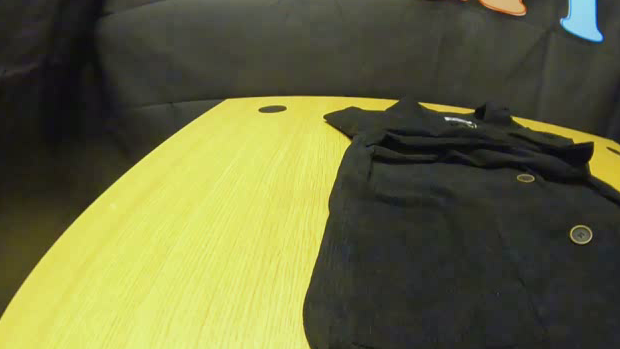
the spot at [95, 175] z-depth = 74.2 cm
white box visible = False
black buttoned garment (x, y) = [498, 278]
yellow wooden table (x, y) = [168, 278]
